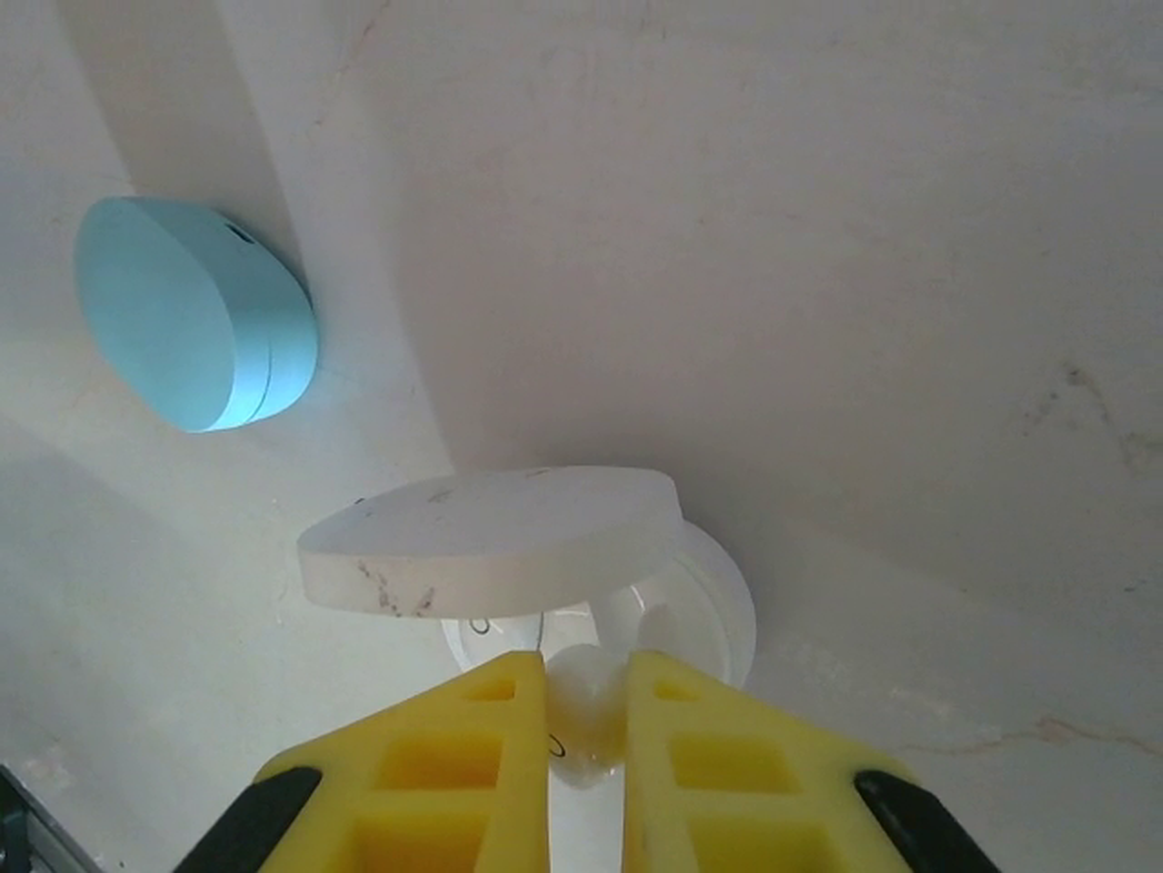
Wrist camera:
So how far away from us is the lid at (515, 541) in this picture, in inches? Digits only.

3.3

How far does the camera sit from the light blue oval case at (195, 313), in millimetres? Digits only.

142

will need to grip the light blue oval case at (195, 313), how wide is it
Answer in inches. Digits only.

2.3

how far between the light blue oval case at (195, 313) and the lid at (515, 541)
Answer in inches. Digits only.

3.8

